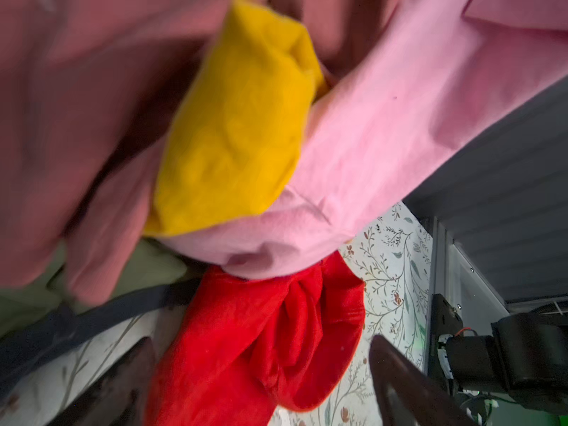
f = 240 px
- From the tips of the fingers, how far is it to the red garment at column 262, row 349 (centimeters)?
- 12cm
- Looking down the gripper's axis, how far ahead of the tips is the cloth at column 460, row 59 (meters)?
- 0.06m
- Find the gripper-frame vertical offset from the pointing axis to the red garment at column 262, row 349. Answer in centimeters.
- down 10cm
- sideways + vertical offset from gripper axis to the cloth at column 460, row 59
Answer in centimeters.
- right 9cm, up 10cm
